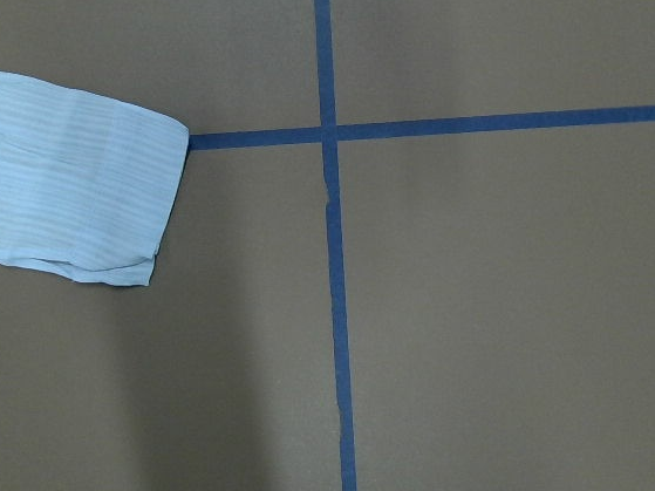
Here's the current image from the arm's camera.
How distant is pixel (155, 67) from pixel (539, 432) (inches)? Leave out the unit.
13.8
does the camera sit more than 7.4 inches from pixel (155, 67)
Yes.
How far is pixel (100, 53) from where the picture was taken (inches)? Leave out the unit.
13.8
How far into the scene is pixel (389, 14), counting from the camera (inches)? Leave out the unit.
13.8
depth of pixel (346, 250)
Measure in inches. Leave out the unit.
14.1
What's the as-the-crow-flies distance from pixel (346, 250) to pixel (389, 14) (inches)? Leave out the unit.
6.1
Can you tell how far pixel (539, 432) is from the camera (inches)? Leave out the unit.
14.4
